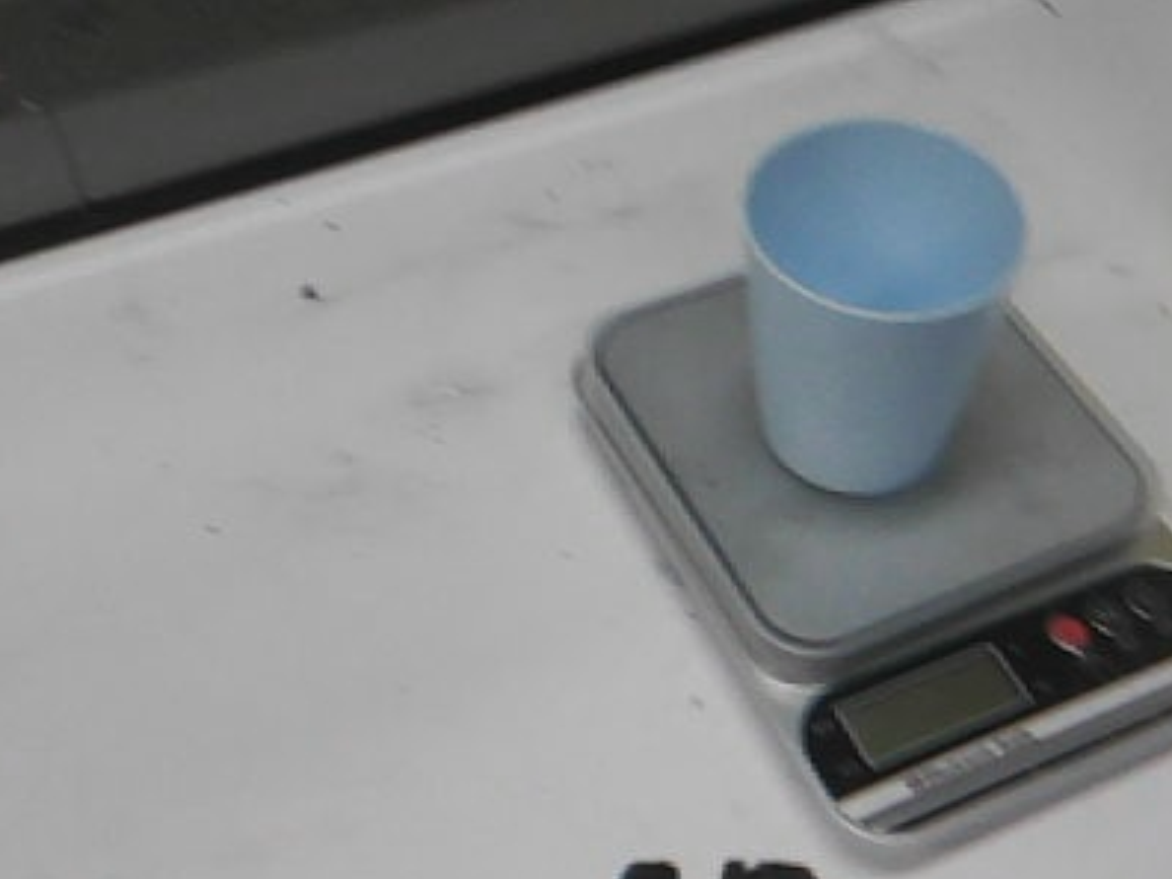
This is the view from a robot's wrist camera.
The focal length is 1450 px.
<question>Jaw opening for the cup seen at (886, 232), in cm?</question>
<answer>Just about 6.7 cm.</answer>
